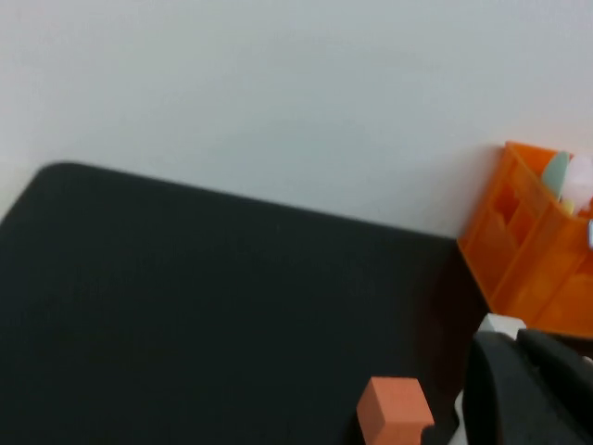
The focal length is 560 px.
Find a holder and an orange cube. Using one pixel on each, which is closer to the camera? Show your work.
Holder: pixel (537, 269), depth ≈ 50.6 cm
Orange cube: pixel (394, 412), depth ≈ 38.1 cm
Depths: 38.1 < 50.6
Answer: orange cube
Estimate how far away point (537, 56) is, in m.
0.552
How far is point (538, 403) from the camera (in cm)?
8.3
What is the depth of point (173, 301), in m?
0.472
